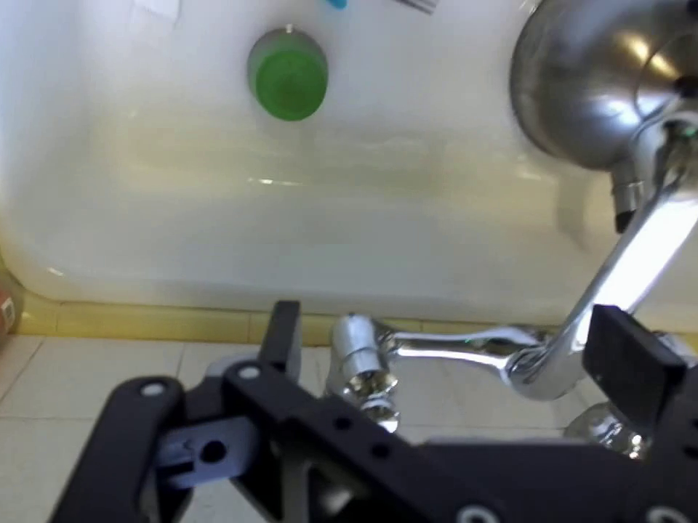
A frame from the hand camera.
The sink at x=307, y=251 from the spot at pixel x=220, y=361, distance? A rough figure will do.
The sink at x=307, y=251 and the spot at pixel x=220, y=361 sit about 6 inches from each other.
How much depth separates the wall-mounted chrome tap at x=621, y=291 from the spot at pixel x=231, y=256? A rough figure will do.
The depth gap between the wall-mounted chrome tap at x=621, y=291 and the farther spot at pixel x=231, y=256 is 10 inches.
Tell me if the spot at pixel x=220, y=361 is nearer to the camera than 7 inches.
no
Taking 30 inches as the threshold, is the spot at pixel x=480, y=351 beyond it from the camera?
no
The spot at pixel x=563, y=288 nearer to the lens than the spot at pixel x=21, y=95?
no
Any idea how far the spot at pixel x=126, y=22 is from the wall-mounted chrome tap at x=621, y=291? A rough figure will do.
The distance separating the spot at pixel x=126, y=22 and the wall-mounted chrome tap at x=621, y=291 is roughly 19 inches.
